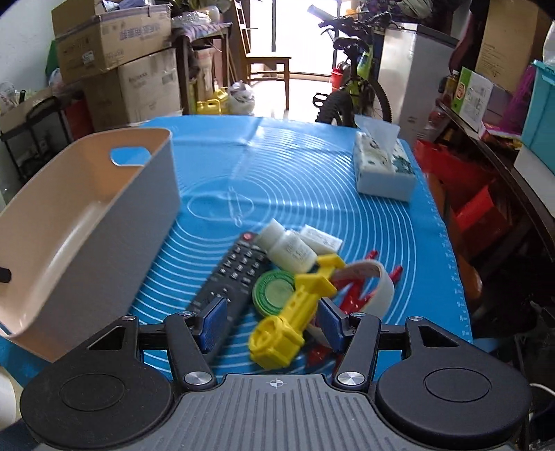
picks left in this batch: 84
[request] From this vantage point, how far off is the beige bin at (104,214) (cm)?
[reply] 17.5 cm.
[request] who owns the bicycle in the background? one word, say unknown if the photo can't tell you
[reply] Unknown
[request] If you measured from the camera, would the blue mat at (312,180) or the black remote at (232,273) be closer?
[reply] The black remote.
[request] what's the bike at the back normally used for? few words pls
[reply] Riding around
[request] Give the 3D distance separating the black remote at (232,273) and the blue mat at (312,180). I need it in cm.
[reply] 22.5 cm.
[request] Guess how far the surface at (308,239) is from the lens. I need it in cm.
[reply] 27.5 cm.
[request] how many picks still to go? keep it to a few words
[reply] 84 picks left
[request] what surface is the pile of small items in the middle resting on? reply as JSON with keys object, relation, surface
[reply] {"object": "pile of small items", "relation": "on", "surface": "blue striped tabletop"}
